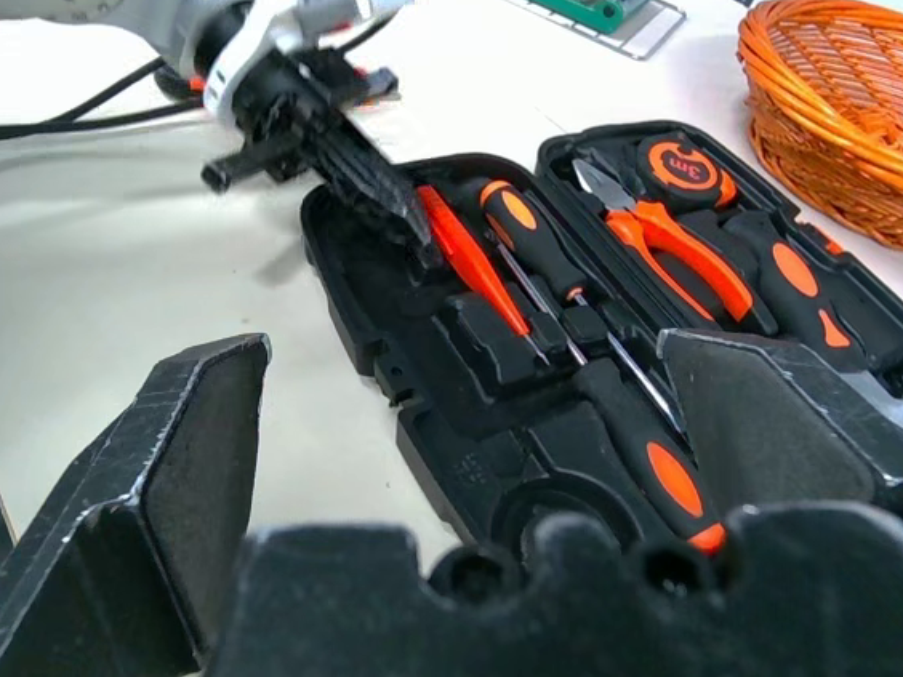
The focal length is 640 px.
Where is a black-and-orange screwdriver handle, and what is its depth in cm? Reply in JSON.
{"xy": [788, 282], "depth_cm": 32.3}
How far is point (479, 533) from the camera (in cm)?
22.8
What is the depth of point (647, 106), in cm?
48.7
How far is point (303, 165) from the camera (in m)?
0.312
